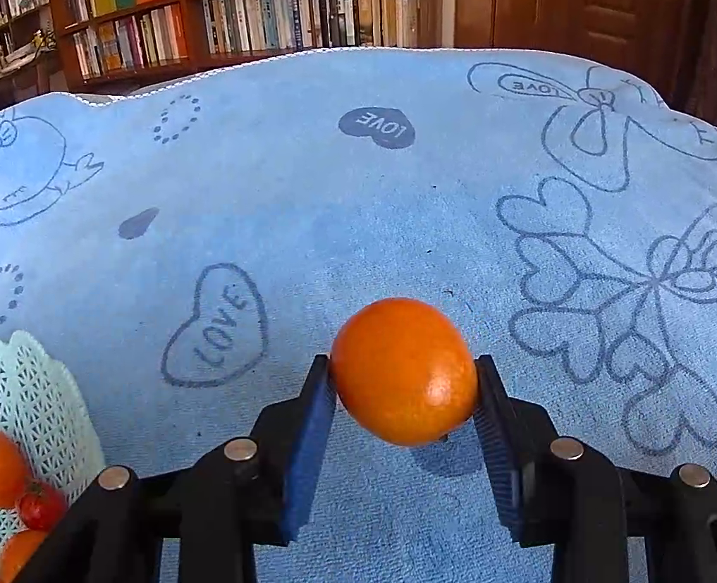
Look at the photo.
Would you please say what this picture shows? A black two-fingered gripper is holding a round orange fruit above a blue cloth printed with hearts and flowers.
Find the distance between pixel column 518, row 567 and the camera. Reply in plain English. About 13.0 cm.
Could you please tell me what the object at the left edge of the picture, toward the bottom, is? It is a pale green basket with a perforated pattern, holding some red and orange produce.
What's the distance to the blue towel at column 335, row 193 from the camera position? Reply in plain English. Roughly 29.1 cm.
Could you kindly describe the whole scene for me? A gripper with two black fingers holds an orange fruit over a surface covered by a blue cloth with dark heart and flower drawings, some with the word LOVE. A pale green basket with red and orange produce sits at the lower left. Behind the cloth are wooden shelves filled with books and some brown wooden paneling.
